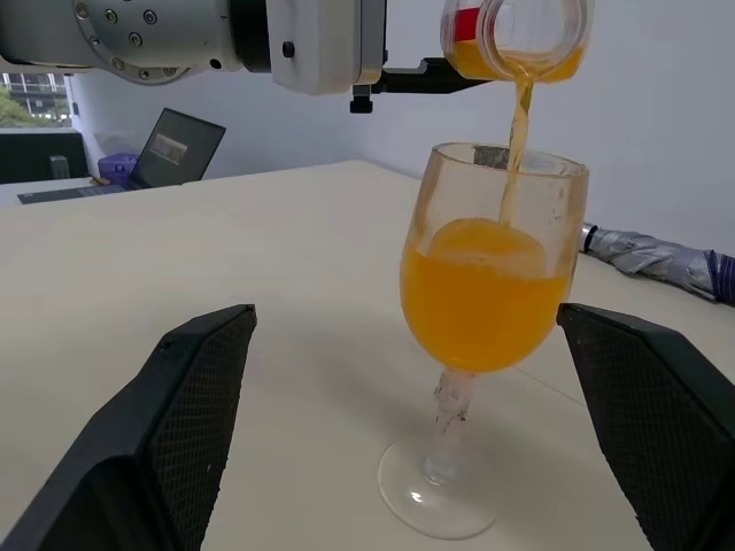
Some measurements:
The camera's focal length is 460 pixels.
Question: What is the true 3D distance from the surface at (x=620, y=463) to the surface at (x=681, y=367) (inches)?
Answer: Roughly 0.9 in.

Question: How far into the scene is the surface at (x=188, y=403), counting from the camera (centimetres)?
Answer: The camera is 6.9 cm from the surface at (x=188, y=403).

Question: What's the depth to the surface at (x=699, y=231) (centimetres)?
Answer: Looks like 52.9 cm.

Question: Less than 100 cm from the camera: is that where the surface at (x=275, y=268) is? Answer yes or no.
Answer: Yes.

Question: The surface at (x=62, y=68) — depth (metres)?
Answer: Estimated at 0.207 m.

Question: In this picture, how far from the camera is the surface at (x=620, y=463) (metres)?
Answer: The surface at (x=620, y=463) sits about 0.079 m away.

